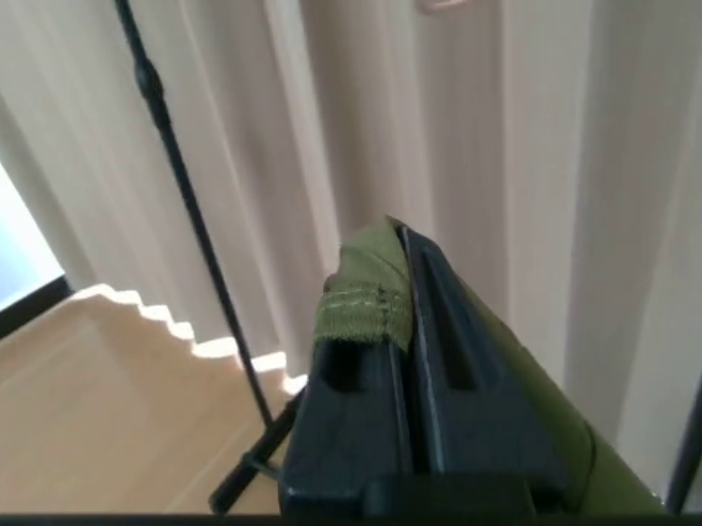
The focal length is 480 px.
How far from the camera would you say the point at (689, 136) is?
50.3 cm
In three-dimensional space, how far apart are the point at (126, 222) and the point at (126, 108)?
31.2 cm
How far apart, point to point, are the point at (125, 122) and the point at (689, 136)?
84.7 cm
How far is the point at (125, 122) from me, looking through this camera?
84.4 cm
